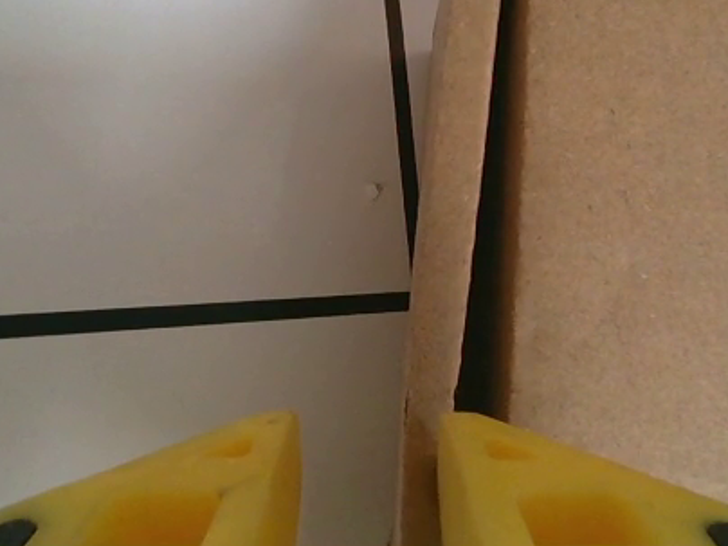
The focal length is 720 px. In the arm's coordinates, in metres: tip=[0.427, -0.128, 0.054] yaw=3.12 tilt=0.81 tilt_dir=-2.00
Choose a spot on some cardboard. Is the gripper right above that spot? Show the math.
Cardboard: pixel (698, 215)
Spot straight below the gripper: (272, 427)
Offset right in the image ≈ 0.057 m
Offset up in the image ≈ 0.035 m
Image right, in the arm's axes = (cos(yaw), sin(yaw)) = (cos(3.12), sin(3.12)) = (-1.000, 0.022)
Image up, in the arm's axes = (-sin(yaw), cos(yaw)) = (-0.022, -1.000)
Move = offset right × image right + offset up × image up = 0.057 × (-1.000, 0.022) + 0.035 × (-0.022, -1.000) = (-0.058, -0.034) m
Target = tip + move = (0.427, -0.128) + (-0.058, -0.034) = (0.369, -0.162) m
Distance to move = √((-0.058)² + (-0.034)²) = 0.067 m
Lined up (within 0.02 m)? 0.067 ≥ 0.02, so no
